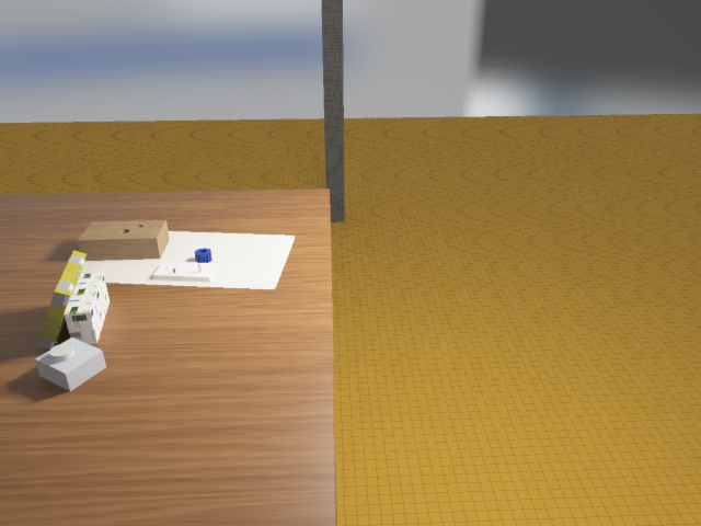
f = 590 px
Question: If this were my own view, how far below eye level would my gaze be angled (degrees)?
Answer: 28

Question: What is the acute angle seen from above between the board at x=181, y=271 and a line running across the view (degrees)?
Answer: 5

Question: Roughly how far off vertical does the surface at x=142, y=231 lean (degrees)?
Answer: 88

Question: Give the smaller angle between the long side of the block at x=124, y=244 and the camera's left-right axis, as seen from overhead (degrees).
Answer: 3

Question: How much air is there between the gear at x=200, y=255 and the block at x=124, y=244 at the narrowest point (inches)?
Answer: 2.7

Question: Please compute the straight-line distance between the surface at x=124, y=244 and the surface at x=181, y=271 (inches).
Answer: 5.3

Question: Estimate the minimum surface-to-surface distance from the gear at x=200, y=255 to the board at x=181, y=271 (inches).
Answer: 0.4

